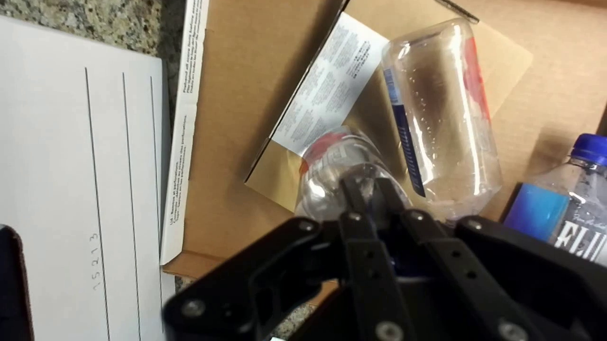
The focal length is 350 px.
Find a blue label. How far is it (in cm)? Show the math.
Location: (392, 90)
Edges: (389, 69), (419, 195)
Apparent span = √((419 − 389)² + (195 − 69)²) = 130 px
Real span ≈ 10.2 cm
Depth = focal length × real span ÷ apparent span = 350 × 10.2 ÷ 130 = 27.5 cm
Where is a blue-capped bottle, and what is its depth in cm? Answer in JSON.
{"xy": [557, 212], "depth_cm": 29.6}
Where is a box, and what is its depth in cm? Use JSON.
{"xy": [262, 44], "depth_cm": 33.1}
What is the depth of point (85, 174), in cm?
23.7
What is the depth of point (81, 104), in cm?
23.0
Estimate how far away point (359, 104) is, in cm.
31.1
